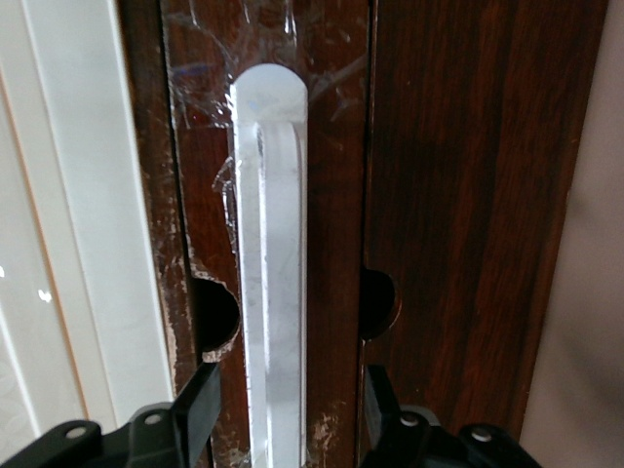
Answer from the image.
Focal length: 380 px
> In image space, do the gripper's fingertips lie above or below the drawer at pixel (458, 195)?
below
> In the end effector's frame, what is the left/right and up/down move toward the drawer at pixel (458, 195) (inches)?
3.2 to the right, 2.7 up
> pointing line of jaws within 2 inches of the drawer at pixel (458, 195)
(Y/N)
N
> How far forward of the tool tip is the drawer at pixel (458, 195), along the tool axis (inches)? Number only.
1.2
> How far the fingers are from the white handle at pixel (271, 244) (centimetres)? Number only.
5.2
